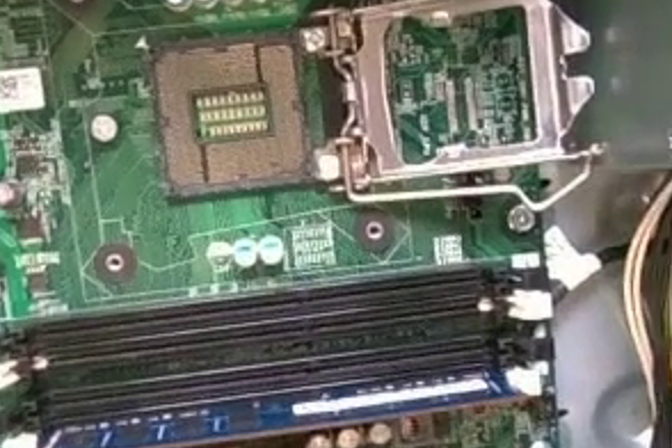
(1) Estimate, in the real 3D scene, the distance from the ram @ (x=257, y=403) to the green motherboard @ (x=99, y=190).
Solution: 75 millimetres
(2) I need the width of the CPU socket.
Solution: 40 millimetres
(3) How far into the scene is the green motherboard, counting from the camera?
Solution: 254 millimetres
